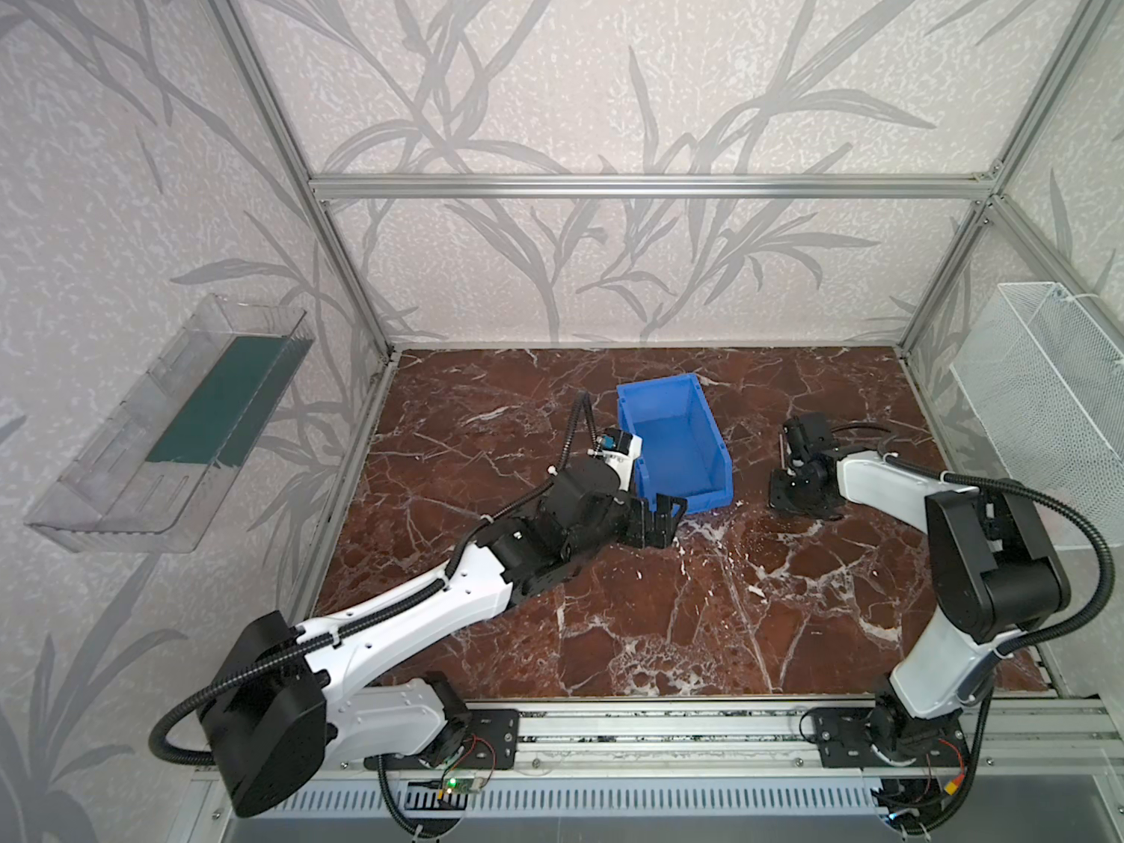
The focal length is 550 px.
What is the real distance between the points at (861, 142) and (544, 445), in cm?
78.2
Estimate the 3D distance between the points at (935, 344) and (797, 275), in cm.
34.6
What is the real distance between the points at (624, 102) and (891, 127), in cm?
44.5
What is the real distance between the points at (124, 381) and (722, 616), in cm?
84.8
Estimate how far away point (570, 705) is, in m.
0.79
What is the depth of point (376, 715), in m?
0.54
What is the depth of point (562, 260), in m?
1.11
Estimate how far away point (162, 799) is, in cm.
68.3
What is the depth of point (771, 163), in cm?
96.0
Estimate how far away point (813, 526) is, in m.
0.96
